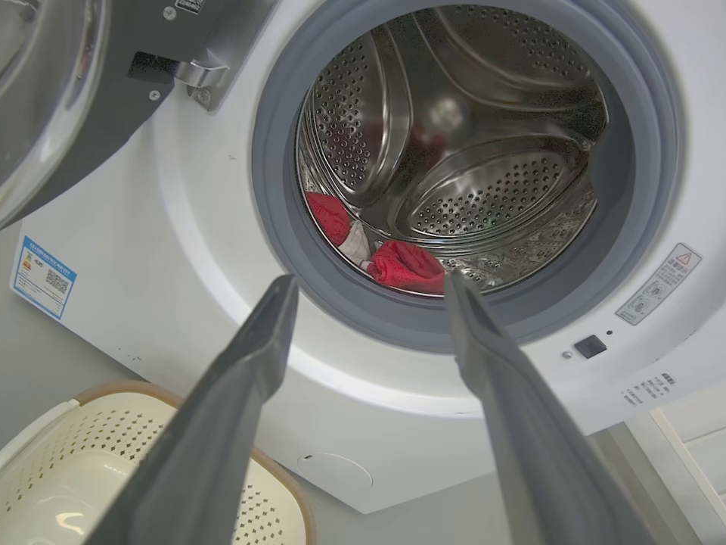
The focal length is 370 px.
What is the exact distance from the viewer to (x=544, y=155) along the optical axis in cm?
64.1

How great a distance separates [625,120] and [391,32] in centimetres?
43.3

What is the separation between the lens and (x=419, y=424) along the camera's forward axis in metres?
0.447

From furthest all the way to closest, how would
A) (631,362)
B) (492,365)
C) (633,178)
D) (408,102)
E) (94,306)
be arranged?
1. (408,102)
2. (94,306)
3. (631,362)
4. (633,178)
5. (492,365)

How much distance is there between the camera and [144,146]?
321mm

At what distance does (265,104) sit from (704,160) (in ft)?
1.095

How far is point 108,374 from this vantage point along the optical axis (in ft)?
1.674

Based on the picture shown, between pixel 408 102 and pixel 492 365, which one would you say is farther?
pixel 408 102

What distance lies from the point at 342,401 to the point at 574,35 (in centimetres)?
41.4

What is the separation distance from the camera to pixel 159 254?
1.262ft

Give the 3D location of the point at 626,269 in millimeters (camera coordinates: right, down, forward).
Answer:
(226, -3, 308)

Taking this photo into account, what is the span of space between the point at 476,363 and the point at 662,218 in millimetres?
298

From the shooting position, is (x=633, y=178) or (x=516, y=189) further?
(x=516, y=189)

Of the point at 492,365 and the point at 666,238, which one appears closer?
the point at 492,365

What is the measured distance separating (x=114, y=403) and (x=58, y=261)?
173 millimetres

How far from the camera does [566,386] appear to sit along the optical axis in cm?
38.3

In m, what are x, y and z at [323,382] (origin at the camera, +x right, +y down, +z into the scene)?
(-0.047, 0.129, 0.442)

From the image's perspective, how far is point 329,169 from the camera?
0.730 m

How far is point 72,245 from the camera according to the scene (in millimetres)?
406

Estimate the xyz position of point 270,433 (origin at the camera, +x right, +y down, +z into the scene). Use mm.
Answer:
(-128, 223, 527)

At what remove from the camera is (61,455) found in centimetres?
40.7

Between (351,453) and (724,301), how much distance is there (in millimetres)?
446

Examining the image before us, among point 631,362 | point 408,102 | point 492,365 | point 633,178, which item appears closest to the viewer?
point 492,365
